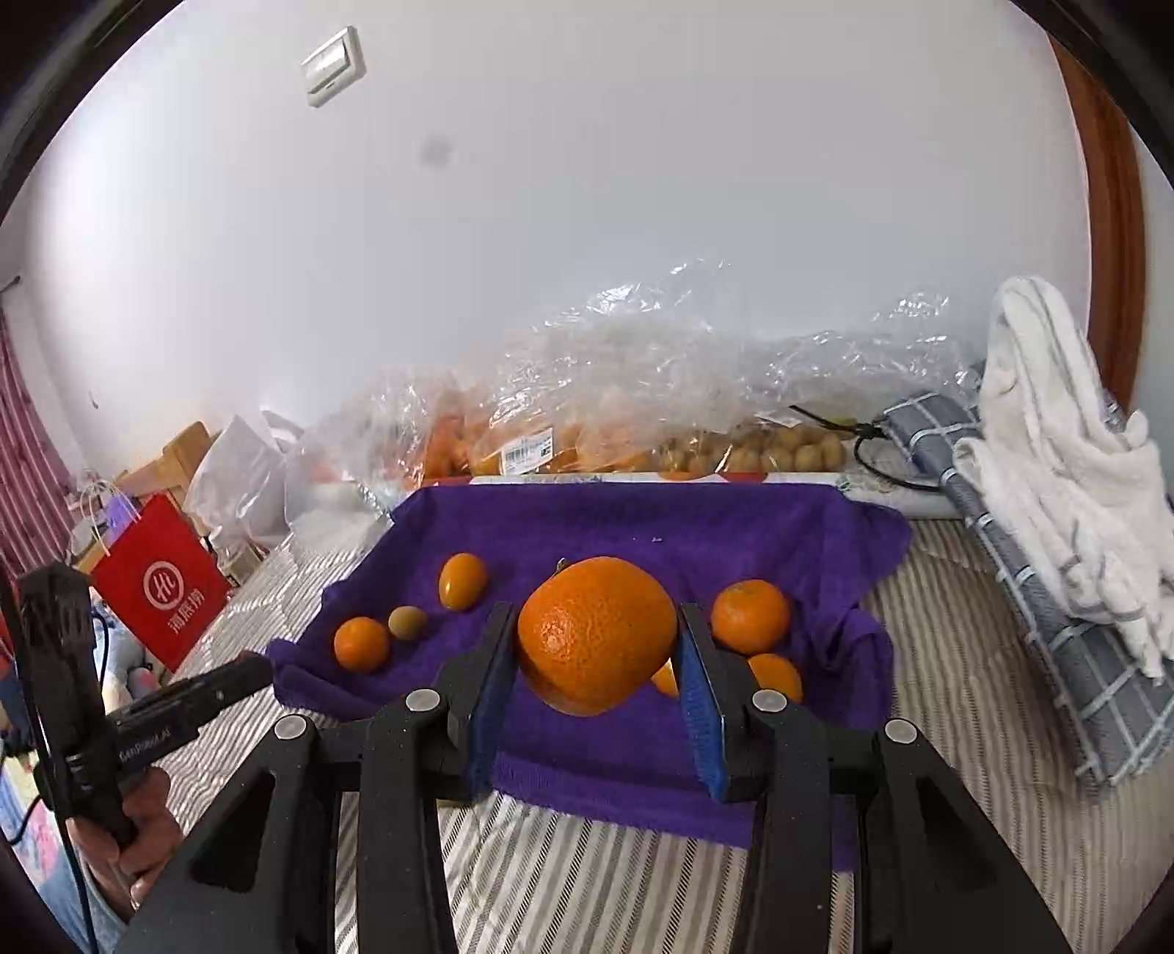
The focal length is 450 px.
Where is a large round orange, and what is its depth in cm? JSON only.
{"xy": [596, 635], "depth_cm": 9.6}
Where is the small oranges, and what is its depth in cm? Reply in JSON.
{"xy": [750, 615], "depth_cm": 20.7}
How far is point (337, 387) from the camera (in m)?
0.560
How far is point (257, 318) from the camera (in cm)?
51.8
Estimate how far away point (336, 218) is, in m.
0.399
